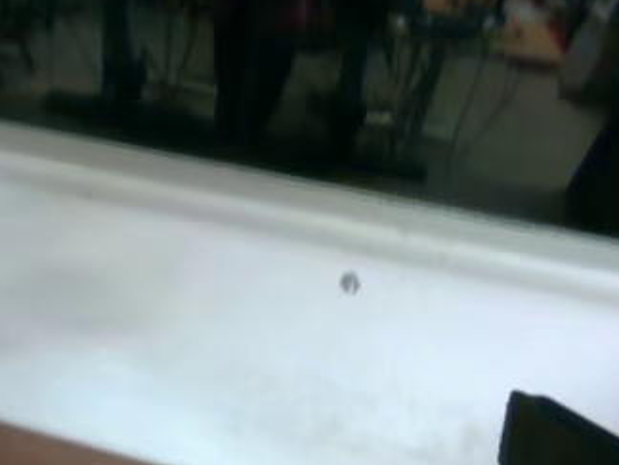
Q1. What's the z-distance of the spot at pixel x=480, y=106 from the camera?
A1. ~0.517 meters

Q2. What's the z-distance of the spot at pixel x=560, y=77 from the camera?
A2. ~0.500 meters

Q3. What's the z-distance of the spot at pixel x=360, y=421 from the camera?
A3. ~0.652 meters

